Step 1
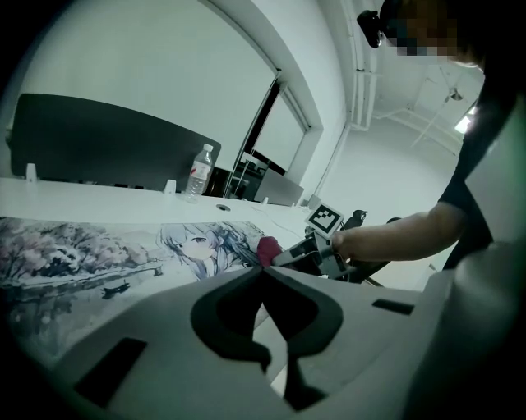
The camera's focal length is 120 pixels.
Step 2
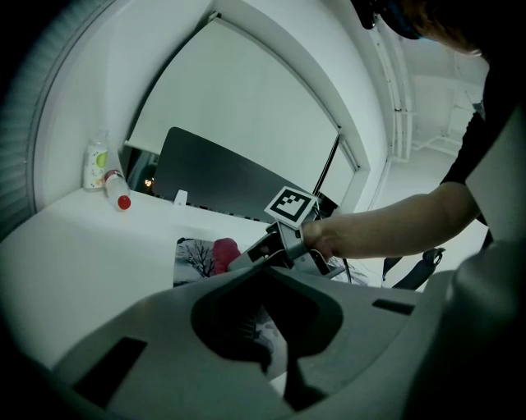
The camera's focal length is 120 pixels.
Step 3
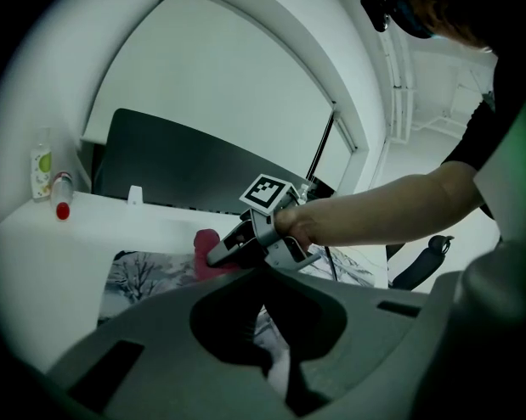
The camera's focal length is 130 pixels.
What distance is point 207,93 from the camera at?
38.4 cm
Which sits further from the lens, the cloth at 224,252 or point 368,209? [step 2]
point 368,209
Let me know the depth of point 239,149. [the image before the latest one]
61.0 cm
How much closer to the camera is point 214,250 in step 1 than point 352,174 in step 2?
124.5 cm
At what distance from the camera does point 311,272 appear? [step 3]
33.6 cm
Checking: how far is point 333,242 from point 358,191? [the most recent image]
184.7 cm
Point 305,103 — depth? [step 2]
68.2 cm
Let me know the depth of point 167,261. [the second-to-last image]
18.2 cm
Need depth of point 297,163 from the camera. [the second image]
84.8 cm
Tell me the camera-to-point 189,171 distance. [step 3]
33.8 cm
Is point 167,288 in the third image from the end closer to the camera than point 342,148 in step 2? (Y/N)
Y
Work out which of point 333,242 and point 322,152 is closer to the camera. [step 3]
point 333,242
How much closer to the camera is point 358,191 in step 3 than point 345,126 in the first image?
49.0 cm
